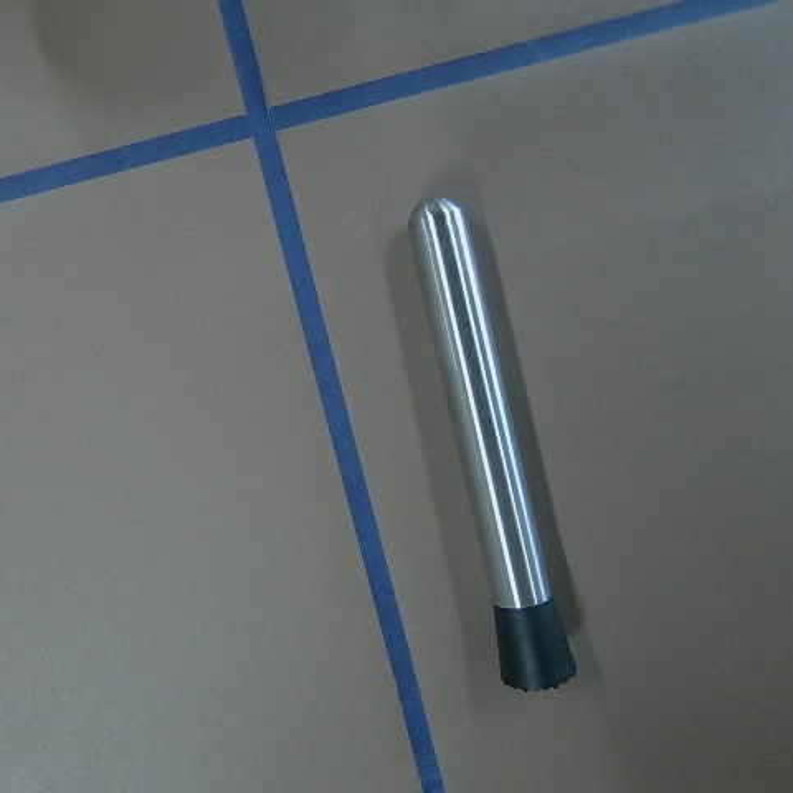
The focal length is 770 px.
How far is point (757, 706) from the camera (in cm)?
34.9
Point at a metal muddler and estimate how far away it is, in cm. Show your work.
Pixel: (534, 648)
Edge pixels: (424, 201), (542, 688)
Size in pixels = sqrt((542 - 424)**2 + (688 - 201)**2) = 501 px
Real size ~ 20.7 cm
Distance = focal length * real size / size in pixels = 770 * 20.7 / 501 = 31.8 cm
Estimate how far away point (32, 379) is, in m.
0.331
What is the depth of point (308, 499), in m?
0.338
